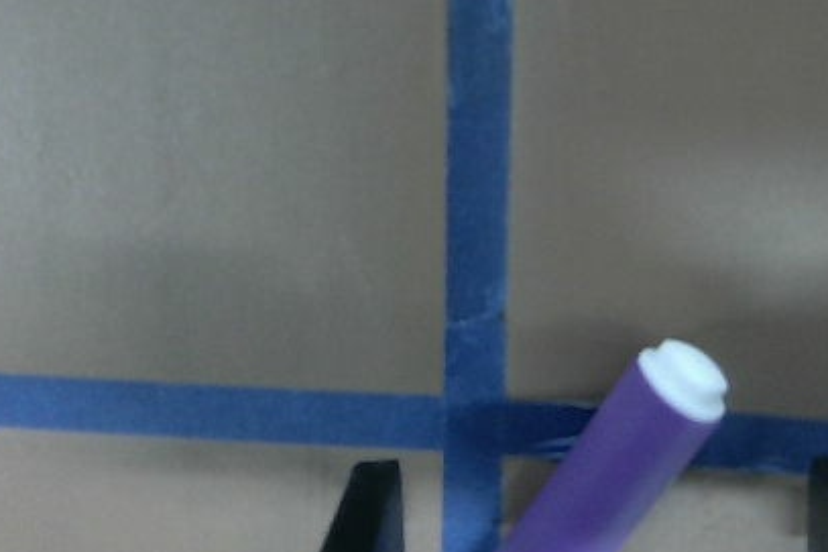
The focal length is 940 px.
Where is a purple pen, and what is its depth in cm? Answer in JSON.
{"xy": [662, 408], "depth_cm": 13.9}
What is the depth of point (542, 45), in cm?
14.2
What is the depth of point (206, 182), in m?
0.150
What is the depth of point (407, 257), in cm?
15.0
